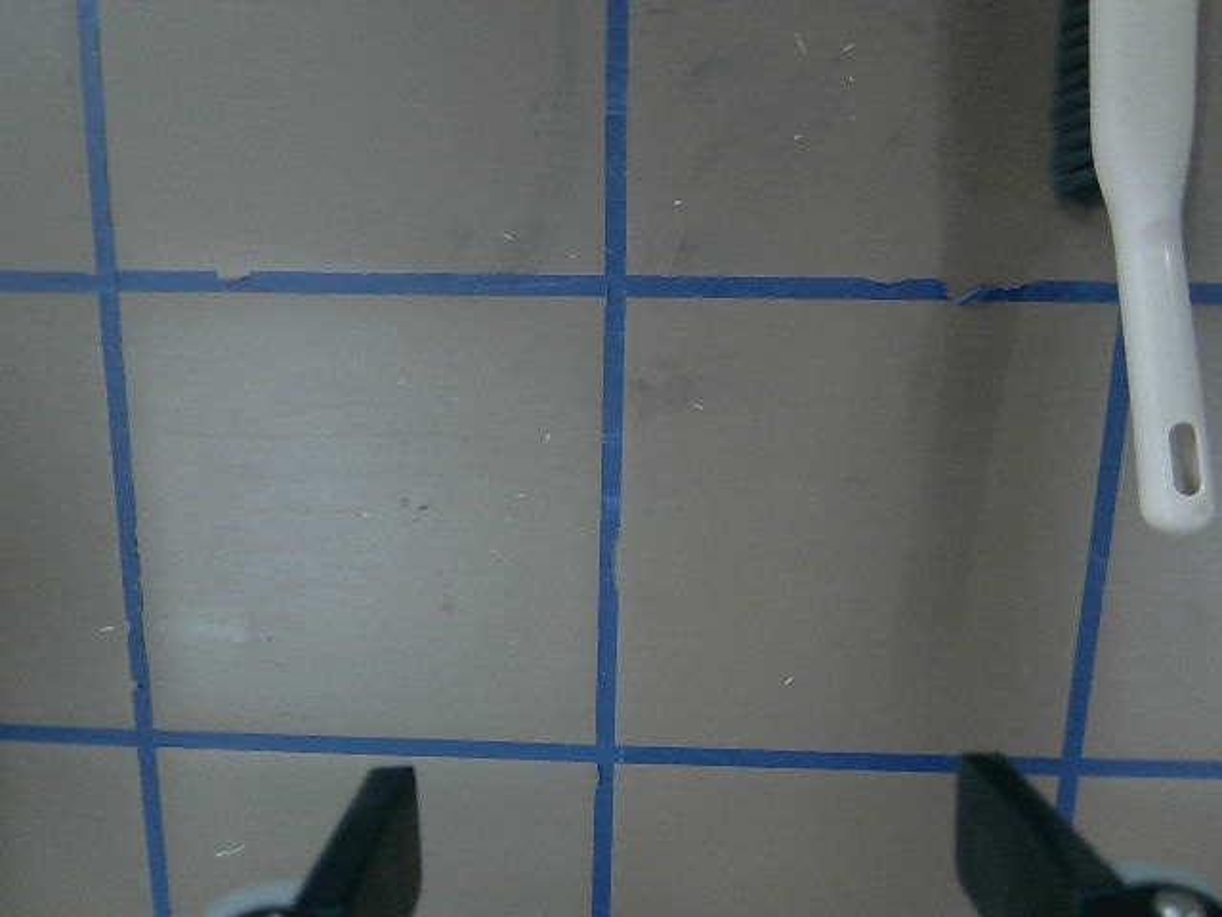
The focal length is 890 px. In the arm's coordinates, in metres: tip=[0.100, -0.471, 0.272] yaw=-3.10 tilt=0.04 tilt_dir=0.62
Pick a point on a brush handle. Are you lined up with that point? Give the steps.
Brush handle: pixel (1142, 39)
Spot straight below the gripper: (662, 508)
Error right in the picture: about 0.186 m
Error up in the picture: about 0.191 m
Picture right, in the arm's axes = (cos(yaw), sin(yaw)) = (cos(-3.10), sin(-3.10)) = (-0.999, -0.042)
Picture up, in the arm's axes = (-sin(yaw), cos(yaw)) = (0.042, -0.999)
Move = error right * picture right + error up * picture up = 0.186 * (-0.999, -0.042) + 0.191 * (0.042, -0.999) = (-0.178, -0.199) m
Target = tip + move = (0.100, -0.471) + (-0.178, -0.199) = (-0.078, -0.670) m
Distance to move = sqrt((-0.178)^2 + (-0.199)^2) = 0.267 m
Lined up (within 0.02 m)? 0.267 >= 0.02, so no
